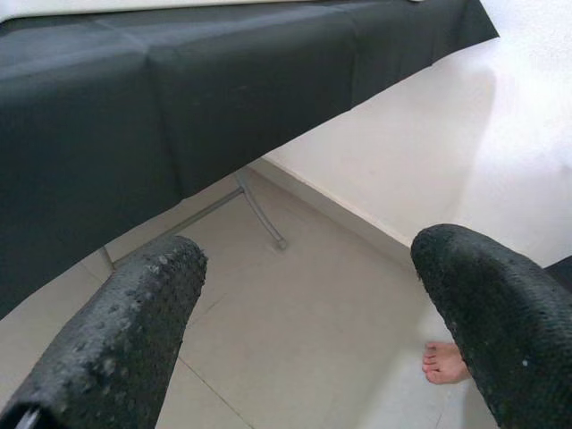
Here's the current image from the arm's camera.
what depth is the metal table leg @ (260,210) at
101.9 cm
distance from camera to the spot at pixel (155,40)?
20.7 cm
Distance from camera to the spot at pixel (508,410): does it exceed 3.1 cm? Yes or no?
yes
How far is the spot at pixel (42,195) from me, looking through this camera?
17.7 cm
